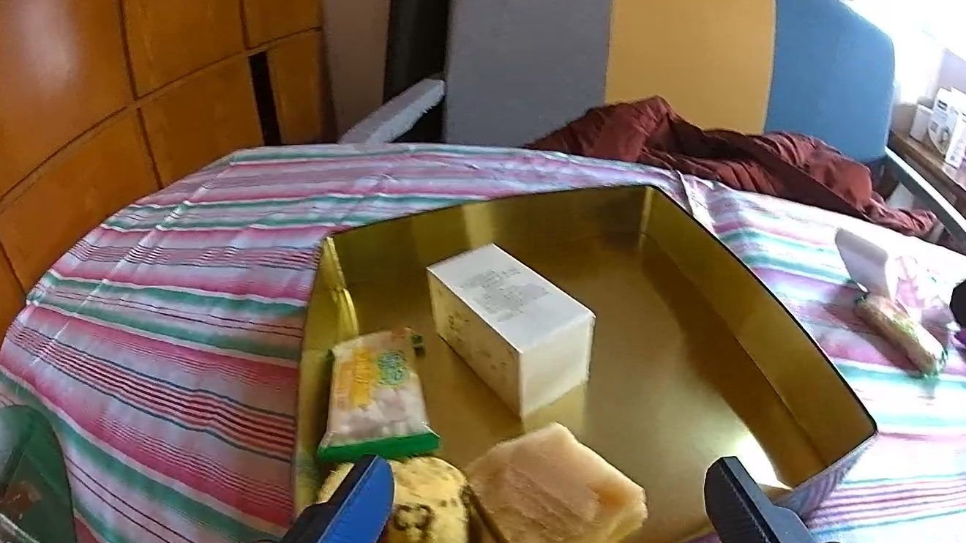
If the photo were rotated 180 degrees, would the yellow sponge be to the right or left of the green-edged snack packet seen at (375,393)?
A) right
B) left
B) left
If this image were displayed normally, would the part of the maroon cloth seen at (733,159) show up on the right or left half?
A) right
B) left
A) right
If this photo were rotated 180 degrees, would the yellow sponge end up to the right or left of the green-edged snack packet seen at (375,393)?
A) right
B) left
B) left
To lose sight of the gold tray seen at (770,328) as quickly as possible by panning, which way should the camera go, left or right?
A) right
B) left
B) left
